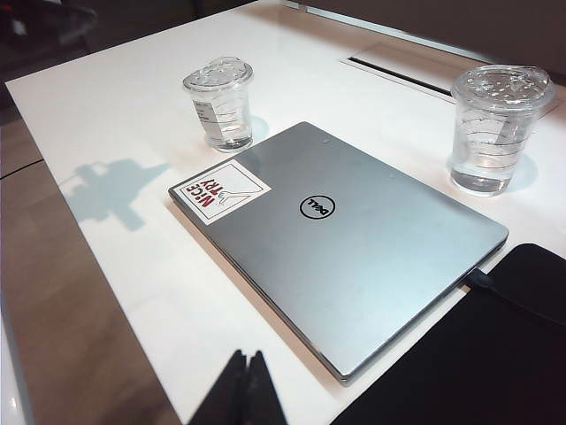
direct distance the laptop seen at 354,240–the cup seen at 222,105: 10.5 inches.
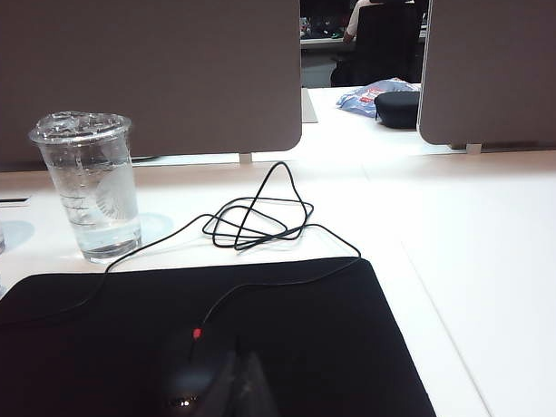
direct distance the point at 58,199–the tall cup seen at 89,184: 10.1 inches.
